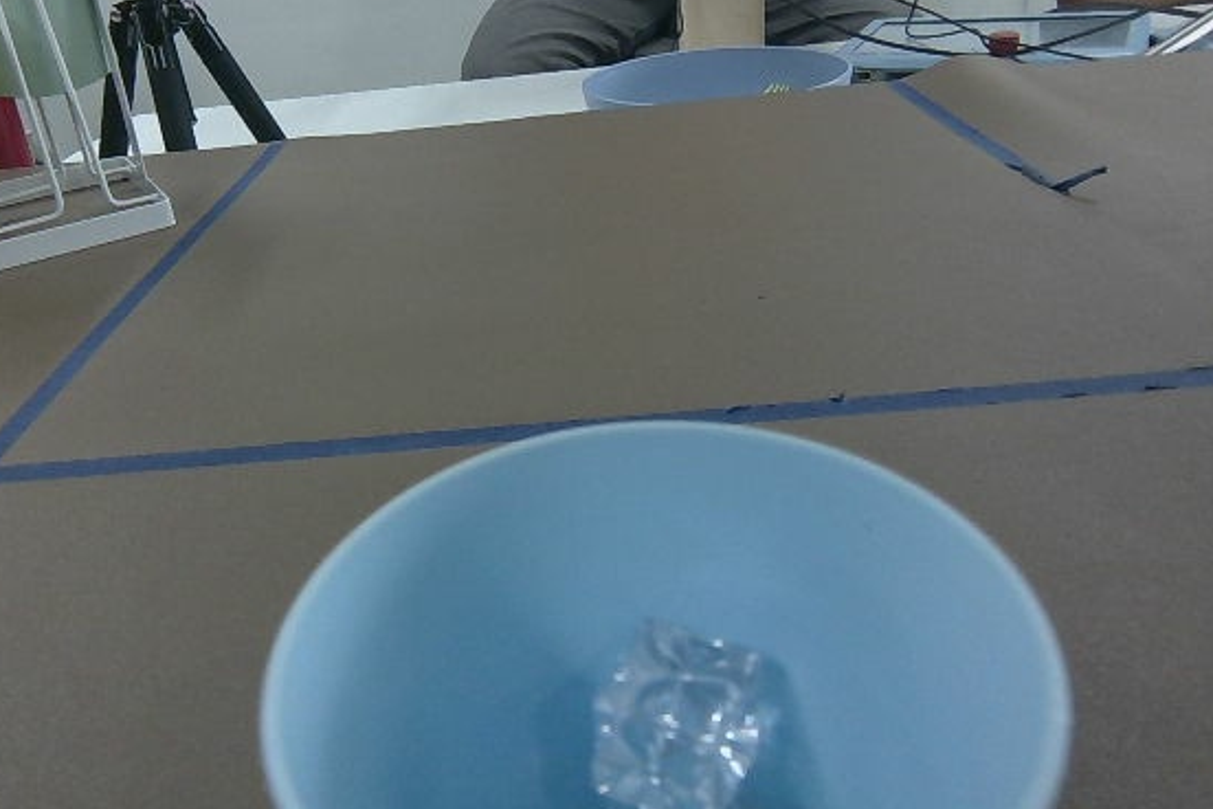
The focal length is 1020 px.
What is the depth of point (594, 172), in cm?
54.2
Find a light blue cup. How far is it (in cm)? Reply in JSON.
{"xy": [449, 645], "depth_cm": 12.8}
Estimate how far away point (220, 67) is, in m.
0.84
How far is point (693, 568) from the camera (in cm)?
13.8
